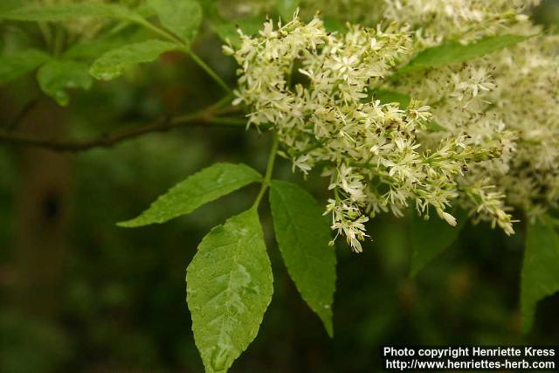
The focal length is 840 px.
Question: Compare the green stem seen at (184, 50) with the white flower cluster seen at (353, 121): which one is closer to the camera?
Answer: white flower cluster

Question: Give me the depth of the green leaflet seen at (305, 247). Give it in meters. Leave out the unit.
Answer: 0.355

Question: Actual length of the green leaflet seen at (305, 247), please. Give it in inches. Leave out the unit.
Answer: 2.7

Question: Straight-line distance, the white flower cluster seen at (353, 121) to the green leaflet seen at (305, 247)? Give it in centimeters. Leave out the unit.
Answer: 5.8

